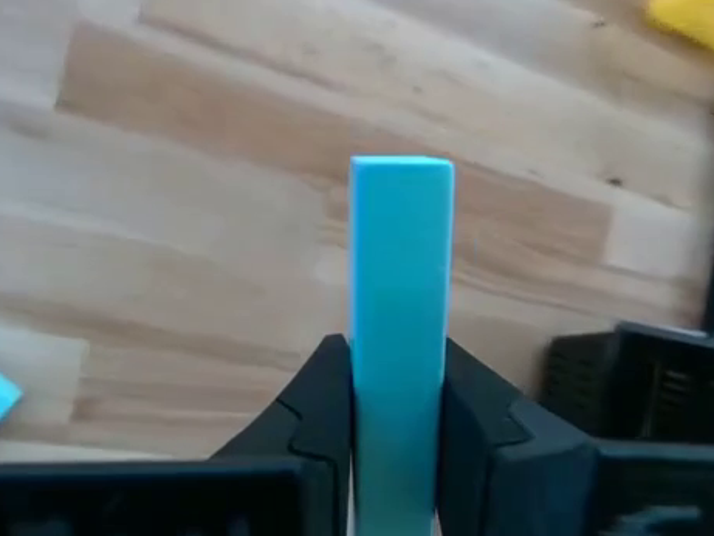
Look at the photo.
What's the camera depth reading for the point at (624, 414)? No need to be exact. Spell it out. -> ten inches
What's the distance from my viewpoint to the point at (140, 186)? No need to be exact. Spell it out. -> eight inches
What's the distance from my viewpoint to the teal bar at (401, 302)? No need to be exact. Spell it out. -> three inches
Which of the point at (553, 228) or the point at (624, 403) is the shorter distance from the camera? -> the point at (624, 403)
If you measured straight from the teal bar at (401, 302) to the point at (553, 228) with a ruler, what would you get? No need to be exact. Spell it out. -> nine inches
In the actual world, the point at (140, 186) is how far from the point at (624, 414)? No need to be exact. Spell it out. -> ten inches
Roughly how far is the point at (282, 87) from the point at (600, 262) in the actual scene? No need to be exact. Spell it out. -> eight inches
Give me the depth of the point at (133, 400). No need to be exact. Spell it out. -> eight inches
